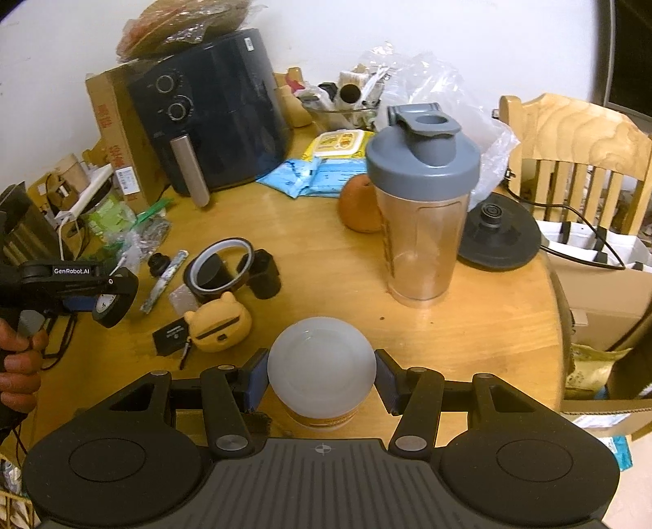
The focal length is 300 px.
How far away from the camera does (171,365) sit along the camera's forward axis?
33.4 cm

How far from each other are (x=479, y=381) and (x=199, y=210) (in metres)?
0.562

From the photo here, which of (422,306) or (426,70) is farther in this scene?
(426,70)

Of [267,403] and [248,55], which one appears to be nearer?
[267,403]

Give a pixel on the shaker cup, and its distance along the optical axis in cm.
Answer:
(420, 244), 24.6 cm

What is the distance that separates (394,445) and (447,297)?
11.51 inches

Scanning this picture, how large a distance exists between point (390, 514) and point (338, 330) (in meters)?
0.099

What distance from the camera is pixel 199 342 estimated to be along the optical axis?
12.06 inches

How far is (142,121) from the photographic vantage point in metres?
0.443

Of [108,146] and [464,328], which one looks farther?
[108,146]

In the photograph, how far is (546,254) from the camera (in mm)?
328

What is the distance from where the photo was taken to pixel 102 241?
56.3 cm

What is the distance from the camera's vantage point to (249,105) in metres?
0.450

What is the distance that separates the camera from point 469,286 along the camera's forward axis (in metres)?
0.324

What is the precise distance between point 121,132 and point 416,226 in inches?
21.18

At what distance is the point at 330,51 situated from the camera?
0.603 metres

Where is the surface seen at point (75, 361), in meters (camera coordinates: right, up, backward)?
(-0.404, -0.129, -0.366)

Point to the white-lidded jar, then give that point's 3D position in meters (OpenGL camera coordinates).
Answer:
(322,362), at (0.000, -0.034, -0.126)

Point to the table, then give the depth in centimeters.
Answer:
[326,277], 37.4 centimeters

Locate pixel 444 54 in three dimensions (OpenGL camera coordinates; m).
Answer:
(0.311, 0.582, -0.570)
